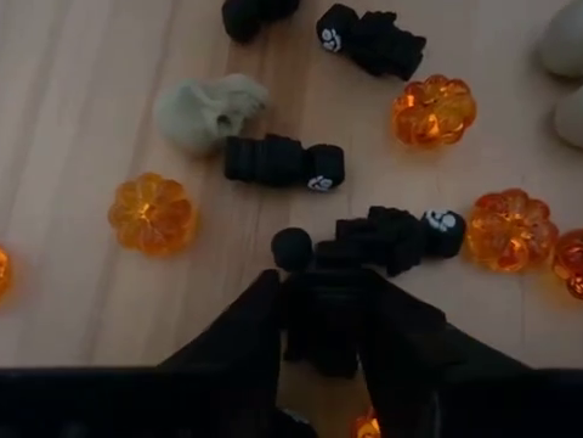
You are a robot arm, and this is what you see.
What's the grasp width for the Halloween decoration at (151, 214)? I need it in inches.
To fit around the Halloween decoration at (151, 214), the fingers should spread 0.9in.

